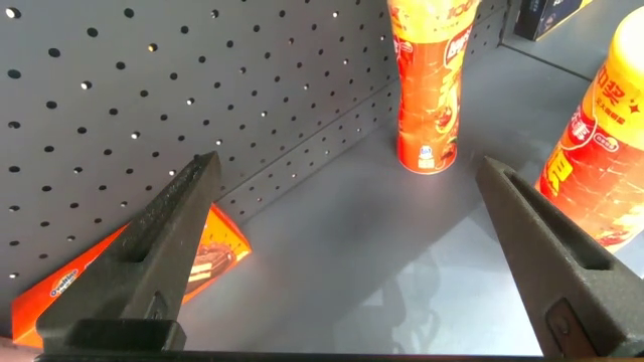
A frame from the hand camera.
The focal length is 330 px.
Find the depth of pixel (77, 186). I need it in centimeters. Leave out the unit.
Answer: 24.7
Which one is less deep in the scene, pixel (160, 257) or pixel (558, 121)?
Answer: pixel (160, 257)
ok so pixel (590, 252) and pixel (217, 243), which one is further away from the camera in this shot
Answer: pixel (217, 243)
